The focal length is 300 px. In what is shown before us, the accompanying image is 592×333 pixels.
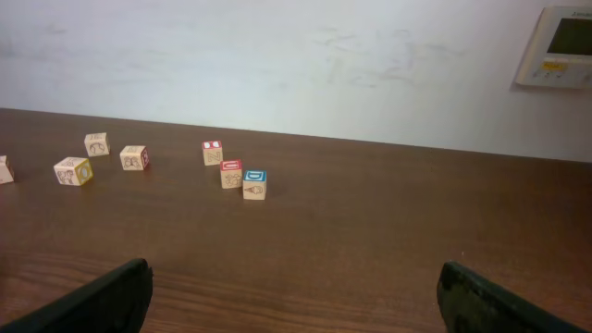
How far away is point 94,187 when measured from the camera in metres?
0.430

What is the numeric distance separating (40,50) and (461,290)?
81.1 centimetres

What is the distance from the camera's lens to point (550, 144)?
1.955 feet

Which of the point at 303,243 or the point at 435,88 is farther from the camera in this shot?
the point at 435,88

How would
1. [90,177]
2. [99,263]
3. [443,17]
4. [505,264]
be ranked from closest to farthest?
[99,263] < [505,264] < [90,177] < [443,17]

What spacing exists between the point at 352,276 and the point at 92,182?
1.283 feet

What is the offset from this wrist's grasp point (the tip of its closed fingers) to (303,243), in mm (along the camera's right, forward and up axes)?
(13, 261, -58)

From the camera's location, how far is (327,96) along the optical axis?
59.3 centimetres

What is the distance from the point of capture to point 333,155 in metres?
0.563

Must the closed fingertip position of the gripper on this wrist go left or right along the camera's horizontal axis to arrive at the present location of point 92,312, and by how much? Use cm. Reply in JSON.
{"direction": "left", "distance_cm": 4.6}

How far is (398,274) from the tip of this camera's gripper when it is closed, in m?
0.267

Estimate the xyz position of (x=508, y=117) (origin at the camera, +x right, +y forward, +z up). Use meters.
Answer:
(0.418, 0.578, 0.092)

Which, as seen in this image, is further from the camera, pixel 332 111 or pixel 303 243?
pixel 332 111

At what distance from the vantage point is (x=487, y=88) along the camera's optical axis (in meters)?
0.554

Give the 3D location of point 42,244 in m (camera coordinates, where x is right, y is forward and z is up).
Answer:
(-0.278, 0.329, -0.088)

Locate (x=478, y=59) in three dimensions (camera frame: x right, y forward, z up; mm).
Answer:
(331, 532, 189)

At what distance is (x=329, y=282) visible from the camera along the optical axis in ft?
1.008

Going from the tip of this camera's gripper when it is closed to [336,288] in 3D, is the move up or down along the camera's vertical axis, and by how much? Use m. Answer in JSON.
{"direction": "down", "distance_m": 0.089}

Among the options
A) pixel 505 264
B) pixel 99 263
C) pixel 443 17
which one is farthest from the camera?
pixel 443 17

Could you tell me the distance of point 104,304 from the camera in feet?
0.235

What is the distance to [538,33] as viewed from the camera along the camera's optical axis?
49.7 centimetres

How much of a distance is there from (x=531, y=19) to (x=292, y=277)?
565 millimetres

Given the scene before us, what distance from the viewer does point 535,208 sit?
44.9 centimetres

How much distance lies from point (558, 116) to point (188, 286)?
70.0 centimetres

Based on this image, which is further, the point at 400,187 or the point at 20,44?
the point at 20,44

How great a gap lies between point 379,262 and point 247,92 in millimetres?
416

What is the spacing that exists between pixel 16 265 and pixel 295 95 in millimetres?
476
